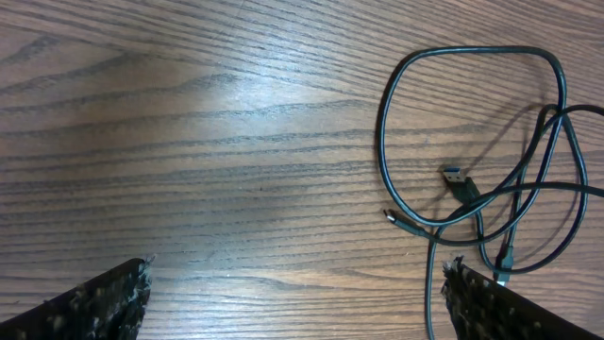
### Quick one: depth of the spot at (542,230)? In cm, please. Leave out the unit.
28.1

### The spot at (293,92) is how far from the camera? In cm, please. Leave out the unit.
18.3

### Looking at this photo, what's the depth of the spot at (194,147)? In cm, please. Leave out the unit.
17.3

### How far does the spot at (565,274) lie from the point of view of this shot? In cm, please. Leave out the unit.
30.7

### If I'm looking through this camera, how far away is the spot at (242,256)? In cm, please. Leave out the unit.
19.6

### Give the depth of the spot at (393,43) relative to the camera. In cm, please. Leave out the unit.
19.5

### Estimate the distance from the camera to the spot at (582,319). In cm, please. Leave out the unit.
33.5

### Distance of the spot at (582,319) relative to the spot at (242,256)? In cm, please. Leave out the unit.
38.9

